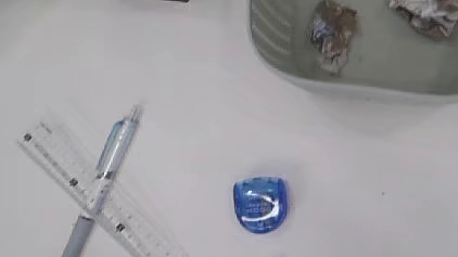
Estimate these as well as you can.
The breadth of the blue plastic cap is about 37 mm.
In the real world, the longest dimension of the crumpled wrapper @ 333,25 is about 43 mm.
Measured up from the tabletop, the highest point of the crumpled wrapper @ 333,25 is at 22 mm.
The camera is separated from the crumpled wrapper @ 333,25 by 364 mm.
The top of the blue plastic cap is 19 mm above the tabletop.
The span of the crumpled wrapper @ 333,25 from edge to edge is 29 mm.
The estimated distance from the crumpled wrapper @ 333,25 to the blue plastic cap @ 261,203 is 132 mm.
